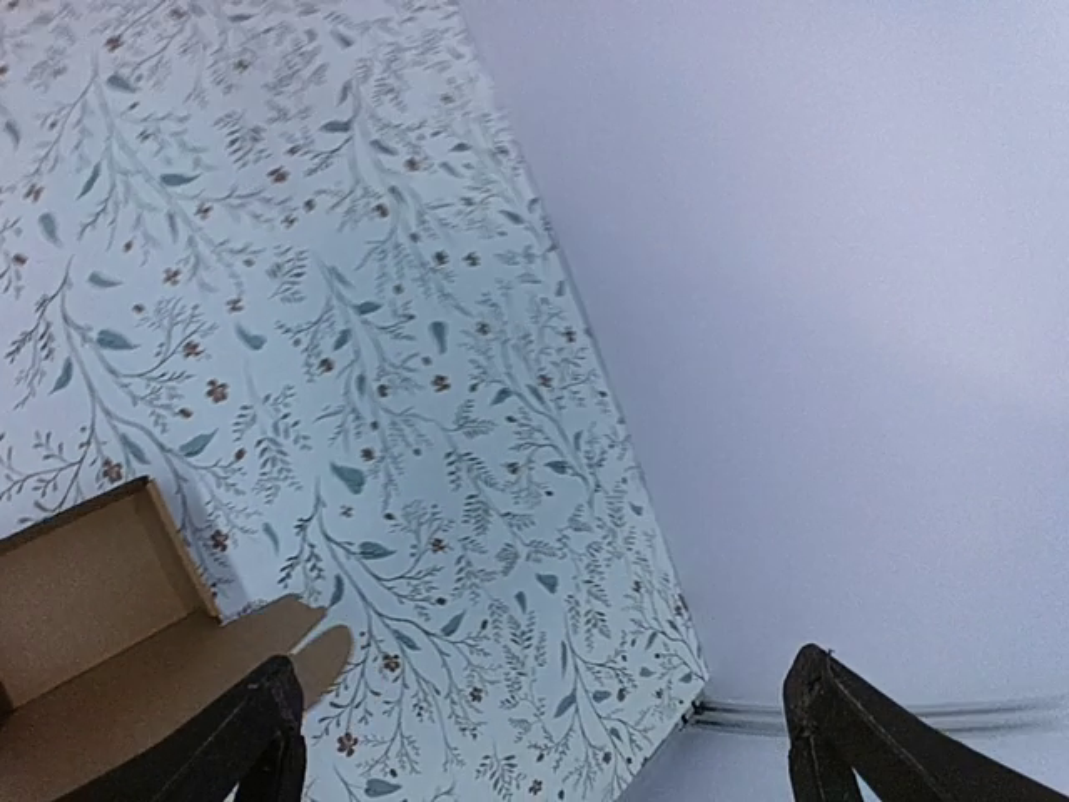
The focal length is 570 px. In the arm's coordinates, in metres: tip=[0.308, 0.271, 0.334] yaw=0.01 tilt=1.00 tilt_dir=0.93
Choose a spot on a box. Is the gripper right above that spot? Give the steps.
Box: at (117, 650)
Going straight down, the gripper lands at: (219, 597)
Error right in the picture ≈ -0.062 m
Error up in the picture ≈ -0.043 m
Picture right, in the arm's axes = (cos(yaw), sin(yaw)) = (cos(0.01), sin(0.01)) = (1.000, 0.010)
Picture up, in the arm's axes = (-sin(yaw), cos(yaw)) = (-0.010, 1.000)
Move = error right * picture right + error up * picture up = -0.062 * (1.000, 0.010) + (-0.043) * (-0.010, 1.000) = (-0.062, -0.044) m
Goal = tip + move = (0.308, 0.271) + (-0.062, -0.044) = (0.246, 0.227) m
Distance to move = sqrt((-0.062)^2 + (-0.044)^2) = 0.076 m
Lined up (within 0.02 m)? 0.076 >= 0.02, so no
